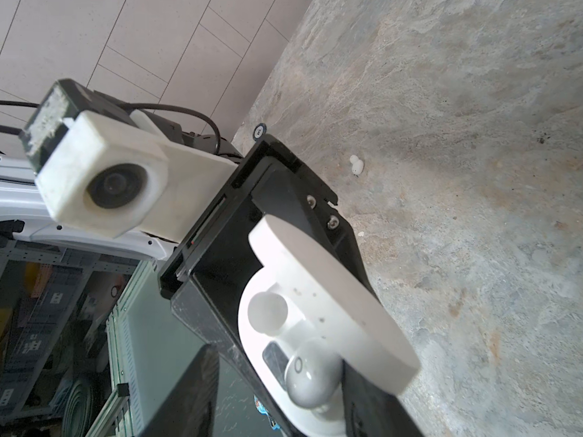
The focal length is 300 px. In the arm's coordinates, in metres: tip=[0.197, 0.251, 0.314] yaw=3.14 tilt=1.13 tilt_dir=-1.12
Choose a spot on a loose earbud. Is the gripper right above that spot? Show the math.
Loose earbud: at (356, 165)
Going straight down, the gripper lands at: (290, 362)
Gap right in the picture ≈ -0.089 m (measured in the arm's xy plane; from this camera angle, the point appears right of the landing spot)
Gap up in the picture ≈ 0.238 m
Picture right, in the arm's axes = (cos(yaw), sin(yaw)) = (cos(3.14), sin(3.14)) = (-1.000, 0.002)
Picture up, in the arm's axes = (-sin(yaw), cos(yaw)) = (-0.002, -1.000)
Move = gap right × picture right + gap up × picture up = -0.089 × (-1.000, 0.002) + 0.238 × (-0.002, -1.000) = (0.089, -0.238) m
Goal = tip + move = (0.197, 0.251) + (0.089, -0.238) = (0.286, 0.013) m
Length of the move = √(0.089² + (-0.238)²) = 0.254 m
Lined up (within 0.02 m)? 0.254 ≥ 0.02, so no
